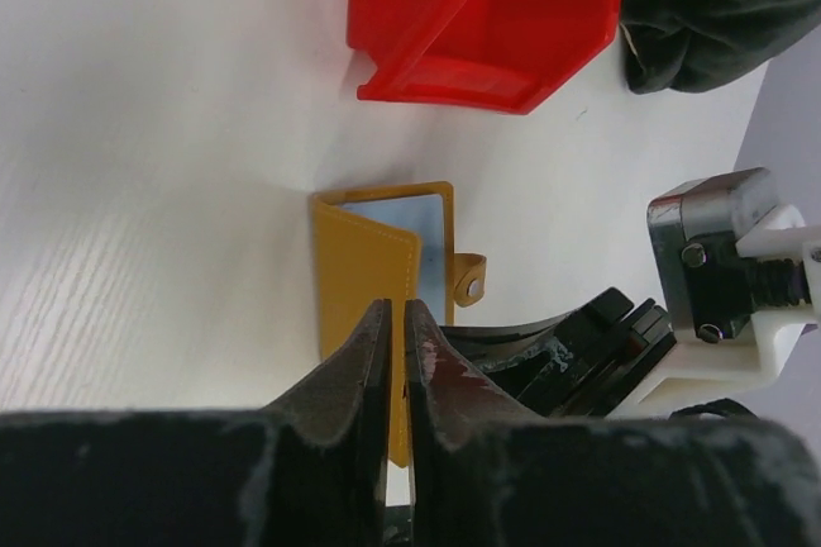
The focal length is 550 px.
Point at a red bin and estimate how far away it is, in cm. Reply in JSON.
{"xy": [483, 15], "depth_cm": 30.9}
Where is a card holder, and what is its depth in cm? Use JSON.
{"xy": [386, 256], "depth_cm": 22.7}
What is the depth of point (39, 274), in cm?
19.4
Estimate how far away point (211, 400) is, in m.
0.252
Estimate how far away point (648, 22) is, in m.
0.396
